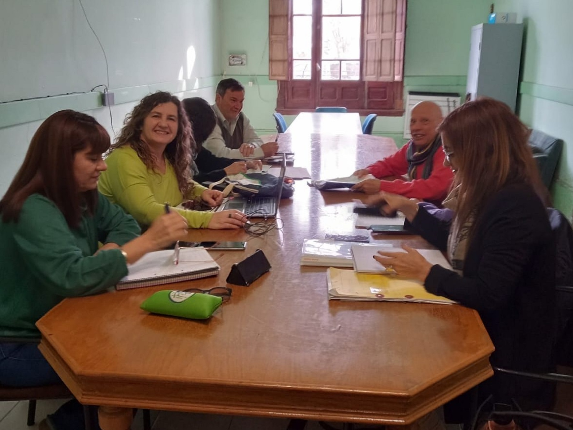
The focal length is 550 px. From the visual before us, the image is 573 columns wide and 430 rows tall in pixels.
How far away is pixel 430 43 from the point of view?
7.46 meters

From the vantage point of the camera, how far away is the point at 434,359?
45.3 inches

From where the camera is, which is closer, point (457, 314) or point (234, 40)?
point (457, 314)

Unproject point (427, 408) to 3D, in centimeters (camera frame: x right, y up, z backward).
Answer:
(27, -38, -107)

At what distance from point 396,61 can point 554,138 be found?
289cm

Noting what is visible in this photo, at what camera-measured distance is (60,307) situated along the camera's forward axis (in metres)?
1.40

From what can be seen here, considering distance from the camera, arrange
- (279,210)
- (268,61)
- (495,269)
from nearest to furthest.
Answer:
(495,269)
(279,210)
(268,61)

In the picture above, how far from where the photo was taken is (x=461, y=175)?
157cm

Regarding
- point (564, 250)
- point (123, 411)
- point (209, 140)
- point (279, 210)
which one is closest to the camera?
point (123, 411)

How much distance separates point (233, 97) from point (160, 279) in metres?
2.46

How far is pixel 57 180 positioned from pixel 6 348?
48cm

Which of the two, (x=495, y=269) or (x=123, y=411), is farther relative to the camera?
(x=495, y=269)

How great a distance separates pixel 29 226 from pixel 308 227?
102 centimetres

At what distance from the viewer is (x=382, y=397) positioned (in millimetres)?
1037

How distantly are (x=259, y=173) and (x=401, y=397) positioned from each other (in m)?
1.90

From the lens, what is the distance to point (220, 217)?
83.5 inches

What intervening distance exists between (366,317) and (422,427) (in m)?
0.29

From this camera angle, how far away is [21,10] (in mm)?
3075

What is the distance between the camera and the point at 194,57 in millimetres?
6608

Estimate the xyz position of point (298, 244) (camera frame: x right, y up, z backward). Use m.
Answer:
(0.04, -0.10, -1.91)

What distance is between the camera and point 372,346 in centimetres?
120

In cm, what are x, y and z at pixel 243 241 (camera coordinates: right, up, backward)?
(-15, -10, -194)

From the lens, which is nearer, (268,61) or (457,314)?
(457,314)
